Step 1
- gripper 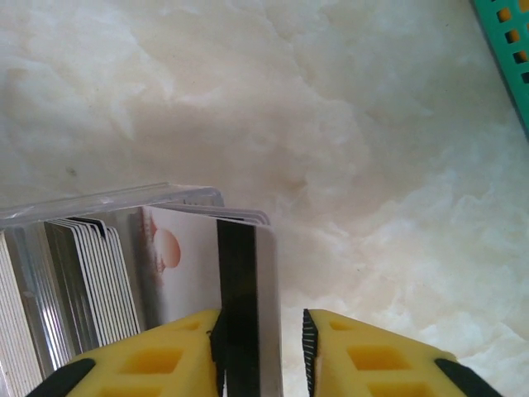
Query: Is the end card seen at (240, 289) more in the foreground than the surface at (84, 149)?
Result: Yep
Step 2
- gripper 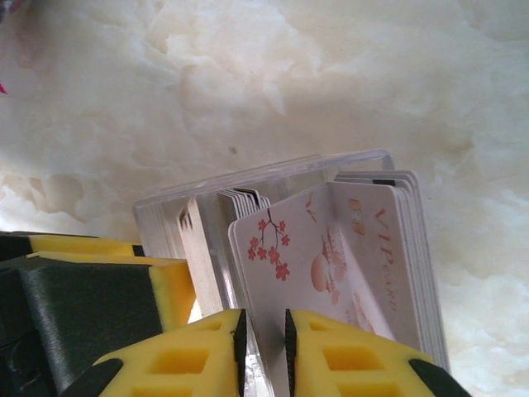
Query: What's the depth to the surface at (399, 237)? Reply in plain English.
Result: Estimated at 3 inches.
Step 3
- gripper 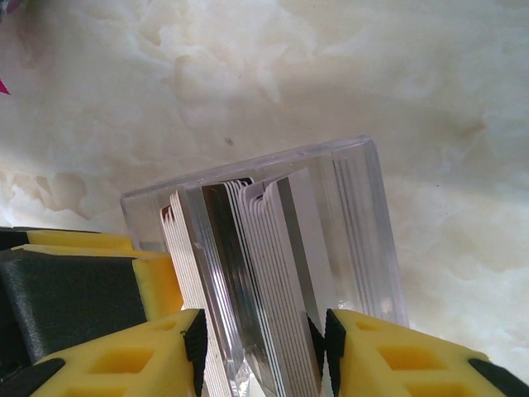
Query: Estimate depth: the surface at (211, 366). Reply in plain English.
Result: Roughly 5 inches from the viewpoint.
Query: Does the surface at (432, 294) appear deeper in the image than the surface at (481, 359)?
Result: Yep
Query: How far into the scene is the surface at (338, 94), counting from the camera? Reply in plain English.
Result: That's 6 inches.
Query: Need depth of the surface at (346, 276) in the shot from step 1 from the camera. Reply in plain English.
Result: 7 inches or so.
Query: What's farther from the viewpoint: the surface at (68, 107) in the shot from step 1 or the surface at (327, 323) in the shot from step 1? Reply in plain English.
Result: The surface at (68, 107) in the shot from step 1, by depth.
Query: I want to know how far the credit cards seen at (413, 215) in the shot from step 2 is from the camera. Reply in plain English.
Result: I'd say 3 inches.
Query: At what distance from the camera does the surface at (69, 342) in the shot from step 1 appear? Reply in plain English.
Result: Close to 4 inches.
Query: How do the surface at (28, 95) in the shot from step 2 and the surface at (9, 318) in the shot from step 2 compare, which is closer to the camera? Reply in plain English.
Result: The surface at (9, 318) in the shot from step 2 is nearer.
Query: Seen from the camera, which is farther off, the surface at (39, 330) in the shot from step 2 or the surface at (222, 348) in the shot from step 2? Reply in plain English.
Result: I think the surface at (39, 330) in the shot from step 2.
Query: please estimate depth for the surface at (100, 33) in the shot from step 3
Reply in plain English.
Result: 7 inches.
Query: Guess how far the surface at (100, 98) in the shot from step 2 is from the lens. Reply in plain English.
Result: It's about 7 inches away.
